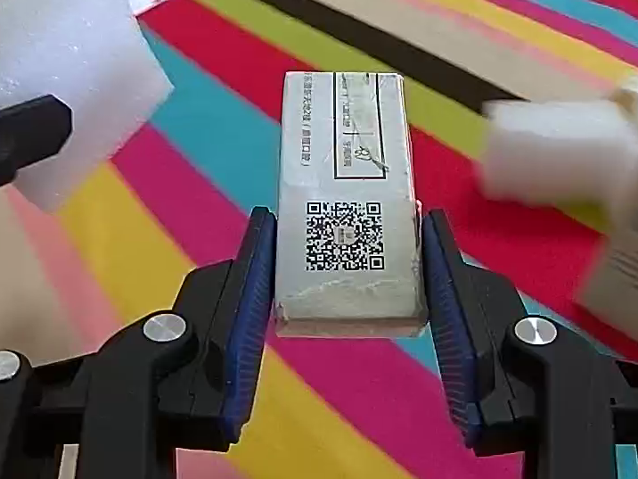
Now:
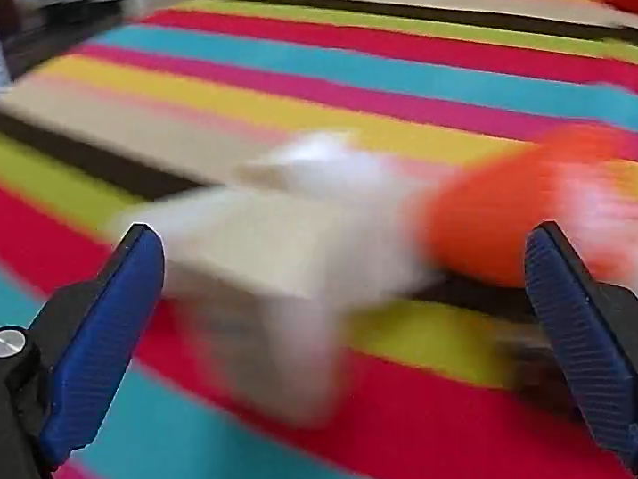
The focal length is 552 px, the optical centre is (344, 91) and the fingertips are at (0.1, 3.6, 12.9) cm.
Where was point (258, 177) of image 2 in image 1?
[620, 99]
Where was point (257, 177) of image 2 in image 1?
[618, 99]
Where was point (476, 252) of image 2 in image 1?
out of view
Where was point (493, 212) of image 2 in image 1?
out of view
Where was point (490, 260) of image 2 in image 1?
out of view
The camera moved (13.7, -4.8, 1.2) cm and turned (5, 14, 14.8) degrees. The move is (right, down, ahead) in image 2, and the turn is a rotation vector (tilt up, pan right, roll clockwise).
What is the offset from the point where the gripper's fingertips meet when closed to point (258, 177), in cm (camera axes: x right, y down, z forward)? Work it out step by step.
In image 1: (620, 99)
Lens distortion: too large to triangulate
Estimated depth: about 31.3 cm
Right of the camera = (x - centre x) * depth / focal length = (258 - 344) * 31.3 / 552 = -4.9 cm
Down from the camera = (y - centre y) * depth / focal length = (177 - 91) * 31.3 / 552 = 4.9 cm
Offset = (right, down, depth) - fingertips = (-4.9, 4.9, 31.3) - (0.1, 3.6, 12.9) = (-5.0, 1.3, 18.4) cm
Between the fingers? no
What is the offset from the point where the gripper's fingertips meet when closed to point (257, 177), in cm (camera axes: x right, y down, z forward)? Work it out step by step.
In image 1: (618, 99)
Lens distortion: too large to triangulate
Estimated depth: about 31.2 cm
Right of the camera = (x - centre x) * depth / focal length = (257 - 344) * 31.2 / 552 = -4.9 cm
Down from the camera = (y - centre y) * depth / focal length = (177 - 91) * 31.2 / 552 = 4.9 cm
Offset = (right, down, depth) - fingertips = (-4.9, 4.9, 31.2) - (0.1, 3.6, 12.9) = (-5.0, 1.3, 18.3) cm
Between the fingers? no
